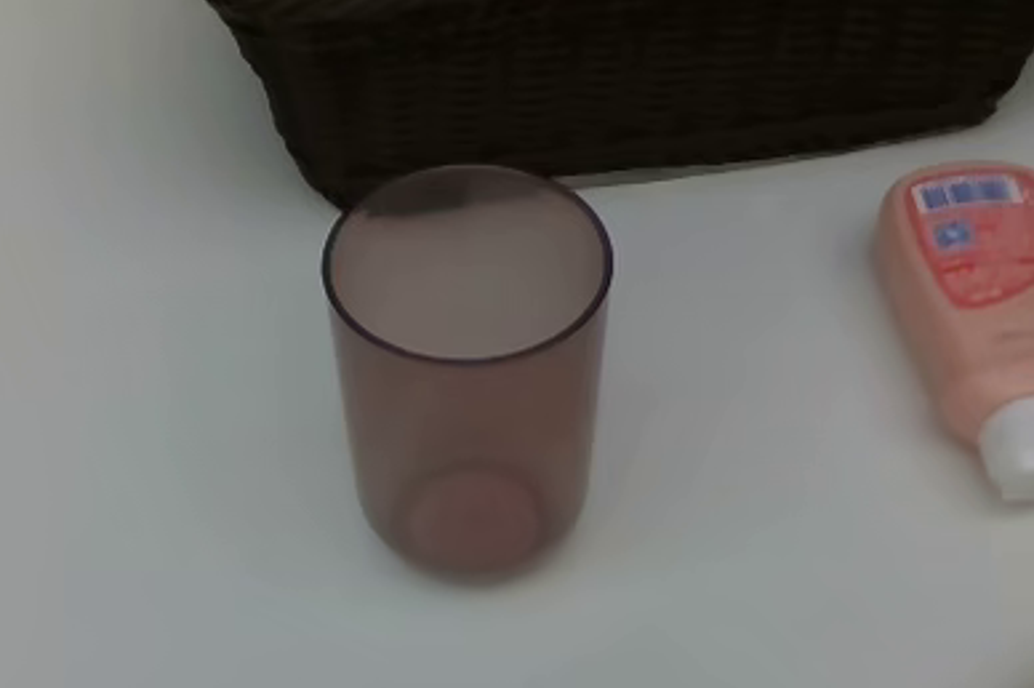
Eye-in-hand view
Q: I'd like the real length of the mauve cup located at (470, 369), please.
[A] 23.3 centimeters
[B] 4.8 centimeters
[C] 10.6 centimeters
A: [C]
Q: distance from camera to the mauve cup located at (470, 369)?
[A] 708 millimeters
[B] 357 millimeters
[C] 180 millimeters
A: [B]
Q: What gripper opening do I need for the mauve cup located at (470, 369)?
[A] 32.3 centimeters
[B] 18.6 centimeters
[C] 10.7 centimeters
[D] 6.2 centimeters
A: [D]
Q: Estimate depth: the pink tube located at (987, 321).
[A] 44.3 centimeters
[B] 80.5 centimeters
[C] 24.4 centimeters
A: [A]
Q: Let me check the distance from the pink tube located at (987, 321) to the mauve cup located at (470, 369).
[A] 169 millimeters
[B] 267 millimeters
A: [A]
